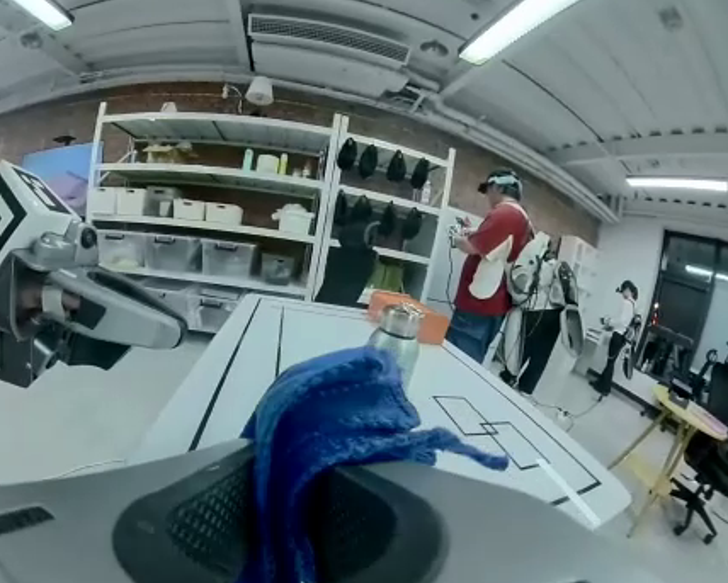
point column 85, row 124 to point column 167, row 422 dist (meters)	3.8
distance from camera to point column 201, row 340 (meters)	1.9
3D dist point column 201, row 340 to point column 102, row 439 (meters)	1.3
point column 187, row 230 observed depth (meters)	1.9
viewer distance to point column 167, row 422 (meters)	0.2
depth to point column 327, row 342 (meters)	0.5
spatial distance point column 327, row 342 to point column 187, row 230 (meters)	2.1
